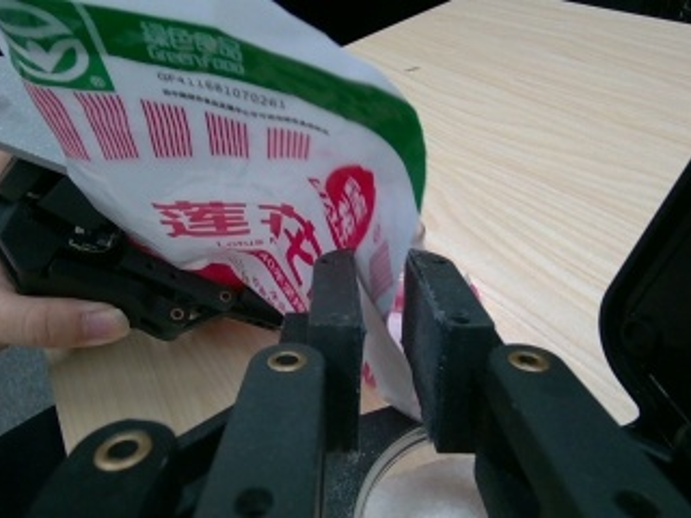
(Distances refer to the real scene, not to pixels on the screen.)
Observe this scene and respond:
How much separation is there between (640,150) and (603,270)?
0.121 m

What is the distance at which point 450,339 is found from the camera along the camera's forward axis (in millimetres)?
77

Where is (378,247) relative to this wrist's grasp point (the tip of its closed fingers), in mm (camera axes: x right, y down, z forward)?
(1, -11, 2)

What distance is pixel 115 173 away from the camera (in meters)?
0.135

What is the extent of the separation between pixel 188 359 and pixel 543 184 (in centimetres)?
24.8

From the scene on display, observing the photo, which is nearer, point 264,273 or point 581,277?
point 264,273

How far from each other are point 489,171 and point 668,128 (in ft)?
0.433

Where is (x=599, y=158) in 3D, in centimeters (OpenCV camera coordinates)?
(17.4, -6.9, 32.3)

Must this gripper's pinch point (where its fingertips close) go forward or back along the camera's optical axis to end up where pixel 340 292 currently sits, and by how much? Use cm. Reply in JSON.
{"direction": "back", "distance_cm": 2.5}

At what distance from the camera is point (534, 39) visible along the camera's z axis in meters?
0.463

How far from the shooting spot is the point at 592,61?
41.6 centimetres

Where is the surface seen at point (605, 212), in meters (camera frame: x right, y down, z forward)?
(0.158, -0.028, 0.286)

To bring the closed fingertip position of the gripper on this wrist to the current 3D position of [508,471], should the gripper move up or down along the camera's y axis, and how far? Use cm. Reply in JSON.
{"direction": "down", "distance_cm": 2.4}

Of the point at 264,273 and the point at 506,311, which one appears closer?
the point at 264,273

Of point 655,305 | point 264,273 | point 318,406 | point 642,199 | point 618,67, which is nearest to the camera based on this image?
point 318,406

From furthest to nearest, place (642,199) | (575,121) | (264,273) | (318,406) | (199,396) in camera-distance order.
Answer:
(575,121) → (642,199) → (199,396) → (264,273) → (318,406)

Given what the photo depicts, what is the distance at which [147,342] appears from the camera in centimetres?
27.1

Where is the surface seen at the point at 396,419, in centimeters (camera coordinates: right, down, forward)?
(1.3, 4.2, 12.3)

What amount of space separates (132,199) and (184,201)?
1.6cm

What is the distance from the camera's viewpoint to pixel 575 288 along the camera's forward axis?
251 mm

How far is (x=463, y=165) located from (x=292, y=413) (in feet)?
1.008

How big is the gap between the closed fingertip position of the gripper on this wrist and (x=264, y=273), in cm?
6.4

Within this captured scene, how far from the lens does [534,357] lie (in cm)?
7.2

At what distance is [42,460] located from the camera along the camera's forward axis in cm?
34.8

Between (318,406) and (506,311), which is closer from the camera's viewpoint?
(318,406)

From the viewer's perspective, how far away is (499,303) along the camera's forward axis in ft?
0.825
